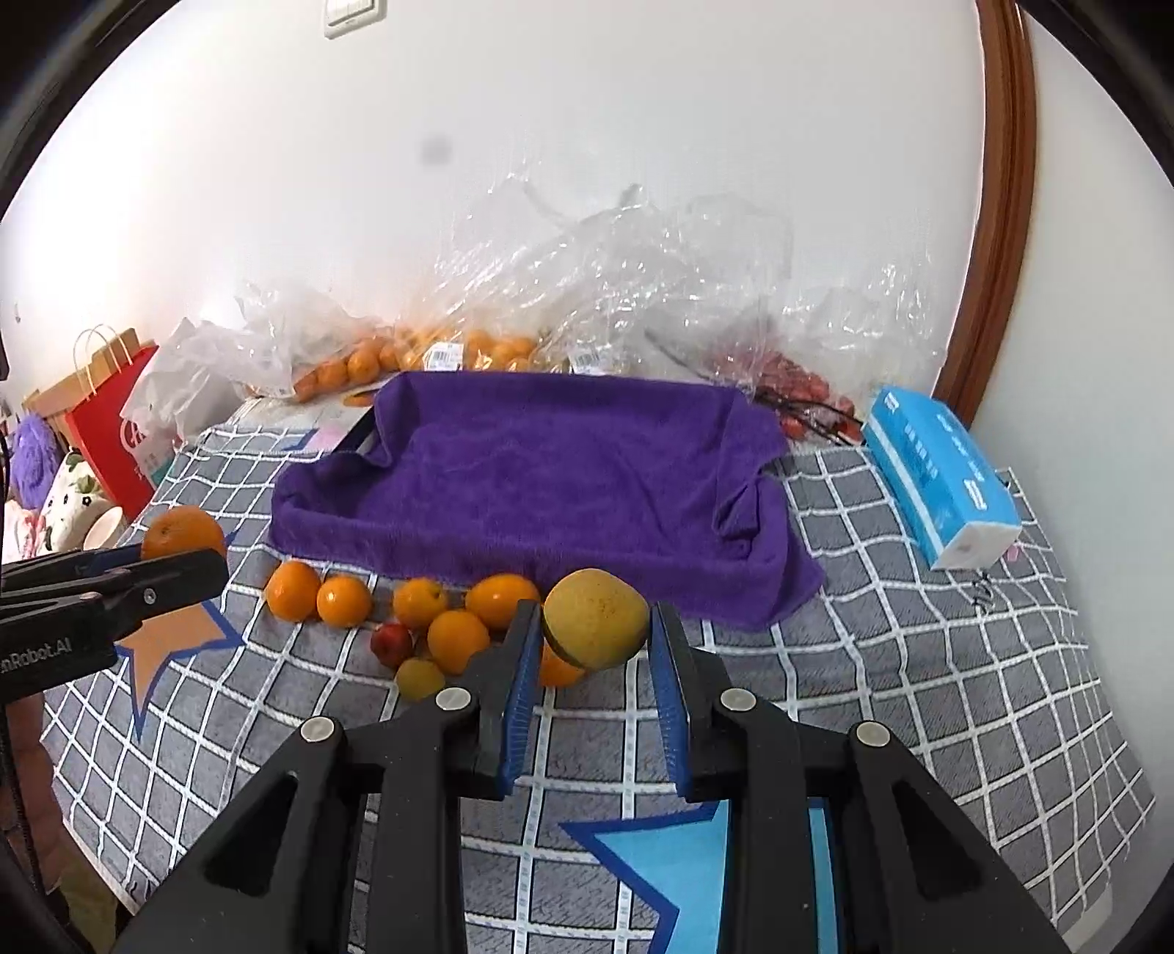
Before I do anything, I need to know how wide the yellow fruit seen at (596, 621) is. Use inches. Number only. 1.1
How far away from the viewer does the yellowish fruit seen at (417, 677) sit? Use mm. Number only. 205
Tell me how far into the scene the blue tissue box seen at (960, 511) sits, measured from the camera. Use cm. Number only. 23.2
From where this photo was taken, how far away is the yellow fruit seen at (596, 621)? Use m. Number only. 0.108
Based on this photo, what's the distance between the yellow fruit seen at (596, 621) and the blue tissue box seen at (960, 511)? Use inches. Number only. 10.8
